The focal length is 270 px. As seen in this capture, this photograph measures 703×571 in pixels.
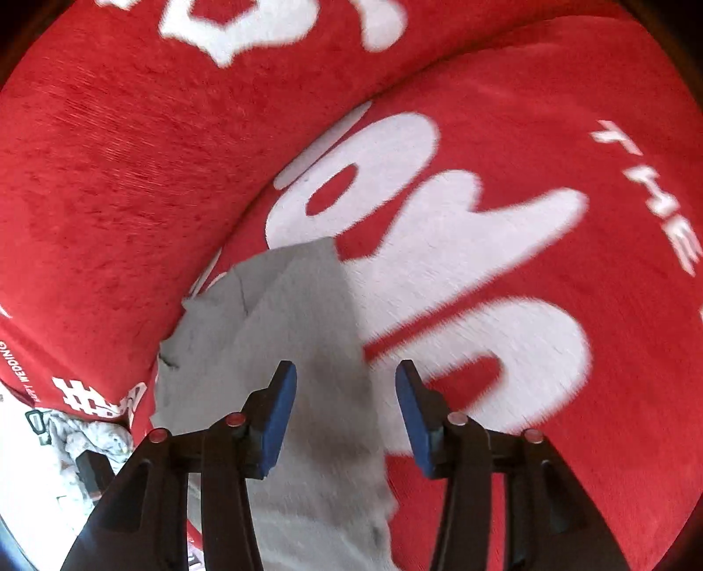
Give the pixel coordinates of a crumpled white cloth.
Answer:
[88, 439]

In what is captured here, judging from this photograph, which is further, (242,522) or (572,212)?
(572,212)

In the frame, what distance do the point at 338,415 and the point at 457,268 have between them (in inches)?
3.83

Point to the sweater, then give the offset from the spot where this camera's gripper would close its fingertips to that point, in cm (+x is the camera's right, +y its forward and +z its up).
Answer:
(286, 316), offset (-4.0, 4.1, 2.6)

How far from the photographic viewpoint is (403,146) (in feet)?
0.461

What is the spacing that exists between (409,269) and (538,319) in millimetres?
67

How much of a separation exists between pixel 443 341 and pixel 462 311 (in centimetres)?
1.6

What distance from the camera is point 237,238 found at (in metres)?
0.229

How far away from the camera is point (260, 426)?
7.9 centimetres

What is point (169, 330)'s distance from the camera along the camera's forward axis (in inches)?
12.31

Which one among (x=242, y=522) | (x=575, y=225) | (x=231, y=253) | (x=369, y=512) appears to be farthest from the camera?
(x=231, y=253)

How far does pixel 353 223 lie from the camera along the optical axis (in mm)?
155

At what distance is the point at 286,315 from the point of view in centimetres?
17.1

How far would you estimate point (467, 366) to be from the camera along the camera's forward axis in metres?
0.112

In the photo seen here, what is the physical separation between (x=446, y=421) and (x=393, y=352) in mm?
58

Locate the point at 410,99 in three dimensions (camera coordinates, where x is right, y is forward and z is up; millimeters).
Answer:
(42, 141, 133)

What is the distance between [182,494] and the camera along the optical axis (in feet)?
0.181

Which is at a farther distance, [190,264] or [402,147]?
[190,264]

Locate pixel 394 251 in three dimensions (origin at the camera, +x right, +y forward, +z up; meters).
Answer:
(0.025, 0.138, 0.025)
